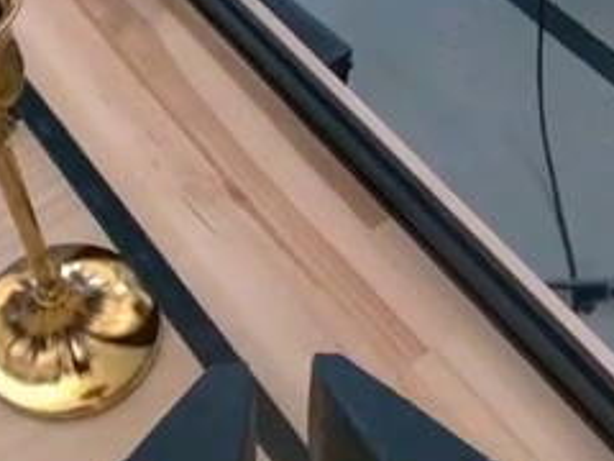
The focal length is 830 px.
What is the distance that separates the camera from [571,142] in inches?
64.33

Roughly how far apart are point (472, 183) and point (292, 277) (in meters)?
1.142

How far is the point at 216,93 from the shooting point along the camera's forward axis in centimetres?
54.5

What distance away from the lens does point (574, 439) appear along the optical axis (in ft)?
1.426

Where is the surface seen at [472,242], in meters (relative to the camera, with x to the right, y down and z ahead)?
(0.090, 0.007, 0.478)

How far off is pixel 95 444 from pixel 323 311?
21.2 cm

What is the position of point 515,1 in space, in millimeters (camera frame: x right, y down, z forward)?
(435, -486, 1832)

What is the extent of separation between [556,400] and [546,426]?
16 millimetres

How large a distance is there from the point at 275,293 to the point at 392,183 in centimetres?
9.8

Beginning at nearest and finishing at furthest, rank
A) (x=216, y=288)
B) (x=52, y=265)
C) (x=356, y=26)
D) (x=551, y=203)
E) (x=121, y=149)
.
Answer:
(x=52, y=265), (x=216, y=288), (x=121, y=149), (x=551, y=203), (x=356, y=26)

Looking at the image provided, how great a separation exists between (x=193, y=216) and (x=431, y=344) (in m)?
0.155

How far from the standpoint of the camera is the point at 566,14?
1821mm

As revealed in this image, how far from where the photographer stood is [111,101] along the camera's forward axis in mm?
536

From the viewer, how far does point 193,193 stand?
0.501 meters

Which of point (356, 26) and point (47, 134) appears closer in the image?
point (47, 134)

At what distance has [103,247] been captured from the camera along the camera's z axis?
30.4 centimetres

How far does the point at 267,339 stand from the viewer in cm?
45.1

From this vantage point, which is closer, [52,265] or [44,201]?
[52,265]

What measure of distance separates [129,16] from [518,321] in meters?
0.334

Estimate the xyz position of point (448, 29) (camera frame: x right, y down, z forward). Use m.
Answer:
(0.288, -0.418, 1.780)

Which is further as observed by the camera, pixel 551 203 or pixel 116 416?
pixel 551 203

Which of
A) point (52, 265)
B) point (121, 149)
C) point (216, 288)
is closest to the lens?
point (52, 265)

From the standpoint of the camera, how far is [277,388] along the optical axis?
1.435 ft
